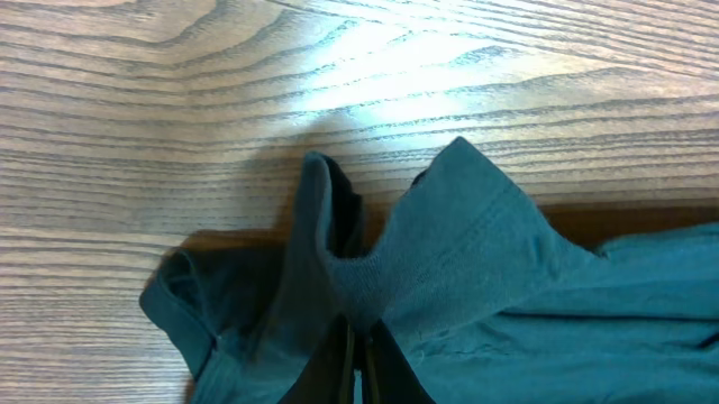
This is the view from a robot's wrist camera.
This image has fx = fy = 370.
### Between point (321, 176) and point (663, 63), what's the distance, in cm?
22.0

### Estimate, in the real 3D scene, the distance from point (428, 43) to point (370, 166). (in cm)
7.3

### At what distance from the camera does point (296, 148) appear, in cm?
19.7

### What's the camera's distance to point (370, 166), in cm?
20.7

